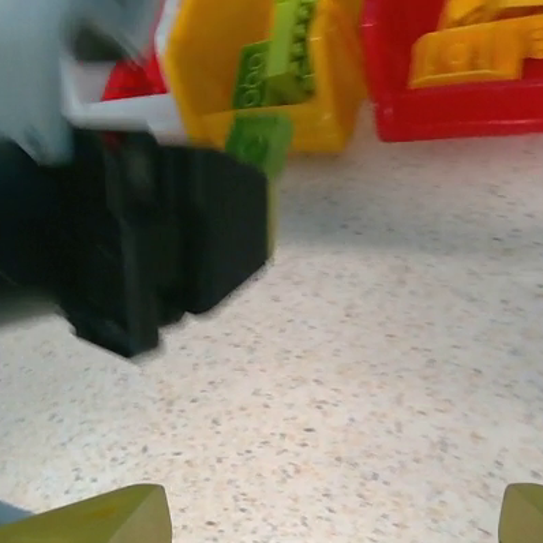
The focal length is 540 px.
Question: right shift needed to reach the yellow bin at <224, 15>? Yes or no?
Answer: No

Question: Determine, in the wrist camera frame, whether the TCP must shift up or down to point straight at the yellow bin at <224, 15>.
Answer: up

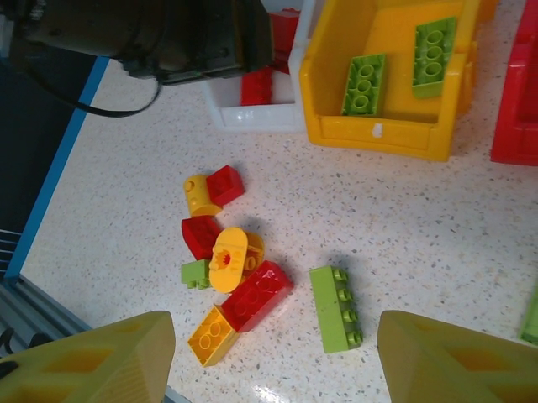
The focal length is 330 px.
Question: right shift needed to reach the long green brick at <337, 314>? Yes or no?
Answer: Yes

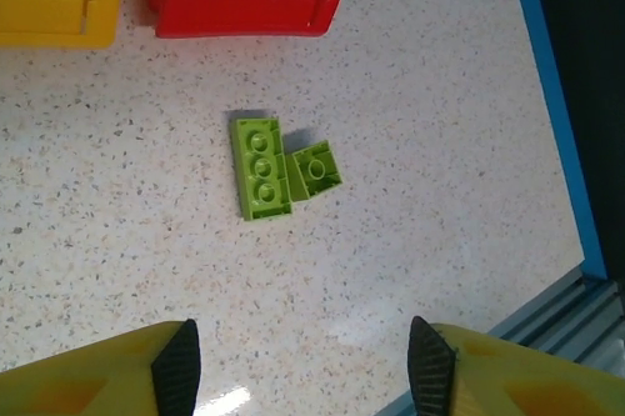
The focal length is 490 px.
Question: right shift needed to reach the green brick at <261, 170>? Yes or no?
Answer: No

